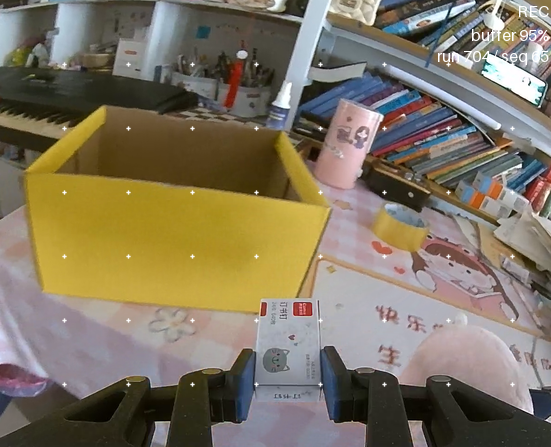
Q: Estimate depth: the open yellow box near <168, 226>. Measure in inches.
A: The range from the camera to the open yellow box near <168, 226> is 9.8 inches.
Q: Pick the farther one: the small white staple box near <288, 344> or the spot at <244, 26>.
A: Comparing the small white staple box near <288, 344> with the spot at <244, 26>, the object at greater depth is the spot at <244, 26>.
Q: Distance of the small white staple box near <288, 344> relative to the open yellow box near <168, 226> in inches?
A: The actual distance between the open yellow box near <168, 226> and the small white staple box near <288, 344> is close to 5.6 inches.
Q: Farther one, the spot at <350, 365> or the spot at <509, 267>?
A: Of the spot at <350, 365> and the spot at <509, 267>, the one with the larger depth is the spot at <509, 267>.
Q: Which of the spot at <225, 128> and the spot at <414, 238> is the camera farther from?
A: Checking the spot at <225, 128> against the spot at <414, 238>, the farther from the camera turns out to be the spot at <414, 238>.
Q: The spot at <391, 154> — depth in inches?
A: In this image, the depth of the spot at <391, 154> is roughly 31.4 inches.
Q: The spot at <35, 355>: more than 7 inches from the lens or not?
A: Yes
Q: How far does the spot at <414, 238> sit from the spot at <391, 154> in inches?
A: Measured point to point, the spot at <391, 154> and the spot at <414, 238> are 14.1 inches apart.
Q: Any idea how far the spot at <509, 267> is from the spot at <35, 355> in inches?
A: As the crow flies, the spot at <509, 267> to the spot at <35, 355> is 32.0 inches.
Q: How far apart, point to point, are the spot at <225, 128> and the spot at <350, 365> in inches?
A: The spot at <225, 128> and the spot at <350, 365> are 12.2 inches apart.
